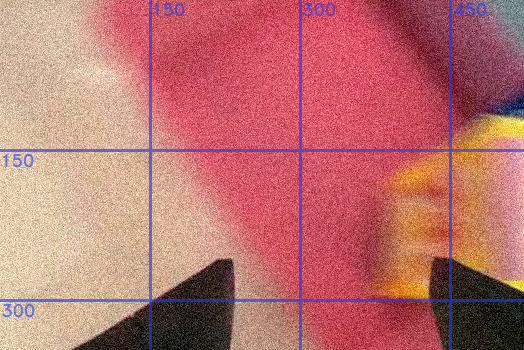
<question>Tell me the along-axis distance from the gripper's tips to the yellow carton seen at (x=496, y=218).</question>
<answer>about 6.3cm</answer>
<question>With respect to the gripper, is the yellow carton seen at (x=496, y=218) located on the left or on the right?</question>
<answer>right</answer>
